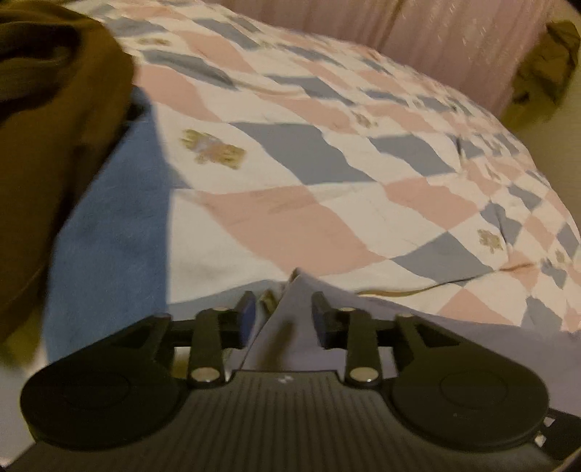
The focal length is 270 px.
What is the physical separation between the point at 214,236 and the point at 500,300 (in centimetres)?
40.6

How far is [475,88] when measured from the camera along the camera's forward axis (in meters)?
1.431

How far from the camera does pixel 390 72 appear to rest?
722 mm

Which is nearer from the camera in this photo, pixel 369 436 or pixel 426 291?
pixel 369 436

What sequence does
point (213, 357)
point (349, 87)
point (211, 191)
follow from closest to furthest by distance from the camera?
point (213, 357) → point (211, 191) → point (349, 87)

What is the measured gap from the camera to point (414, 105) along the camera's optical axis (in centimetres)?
59.7

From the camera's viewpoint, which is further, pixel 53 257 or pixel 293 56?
pixel 293 56

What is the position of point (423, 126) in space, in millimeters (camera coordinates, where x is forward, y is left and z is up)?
(535, -318, 244)

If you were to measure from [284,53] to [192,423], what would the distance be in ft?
2.256

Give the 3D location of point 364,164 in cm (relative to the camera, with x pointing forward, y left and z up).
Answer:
(38.5, -11.7, 10.1)

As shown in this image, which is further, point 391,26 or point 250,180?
point 391,26

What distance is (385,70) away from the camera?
0.720 metres

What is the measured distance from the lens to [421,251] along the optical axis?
320 millimetres

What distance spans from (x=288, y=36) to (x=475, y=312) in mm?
821

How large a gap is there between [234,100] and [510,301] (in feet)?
1.739

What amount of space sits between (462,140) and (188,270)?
712 millimetres

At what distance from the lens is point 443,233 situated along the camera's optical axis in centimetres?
35.3

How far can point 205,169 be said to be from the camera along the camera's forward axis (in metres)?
0.276

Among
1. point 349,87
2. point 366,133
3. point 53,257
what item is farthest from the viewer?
point 349,87

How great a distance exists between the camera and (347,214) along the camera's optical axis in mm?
315

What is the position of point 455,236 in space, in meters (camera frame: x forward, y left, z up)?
(0.355, -0.260, -0.007)

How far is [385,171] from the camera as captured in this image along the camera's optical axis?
1.301 feet

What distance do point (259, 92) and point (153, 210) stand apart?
0.328m
